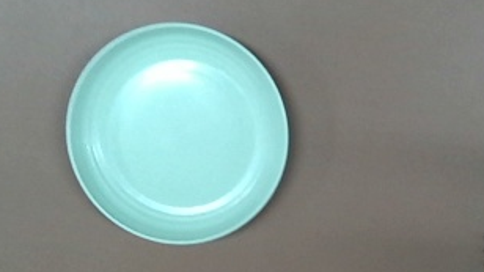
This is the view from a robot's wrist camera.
### Would you say the green plate at x=178, y=124 is wider than 430 mm? (Y/N)
N.

### Quick one: depth of the green plate at x=178, y=124? No need to be exact.
564 mm.

